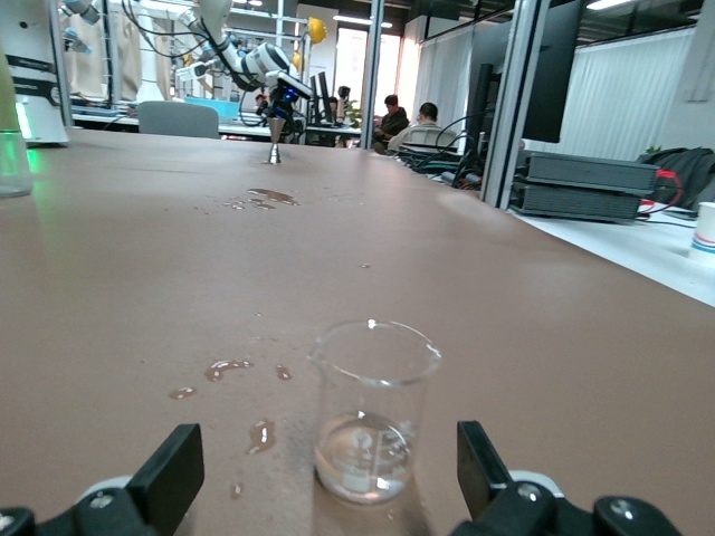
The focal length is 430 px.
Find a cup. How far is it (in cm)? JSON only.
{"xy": [375, 365], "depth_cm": 21.4}
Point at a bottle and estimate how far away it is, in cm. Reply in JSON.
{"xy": [18, 168], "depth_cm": 57.7}
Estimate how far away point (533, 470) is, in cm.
20.2
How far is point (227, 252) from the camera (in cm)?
44.7
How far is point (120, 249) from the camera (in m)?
0.427
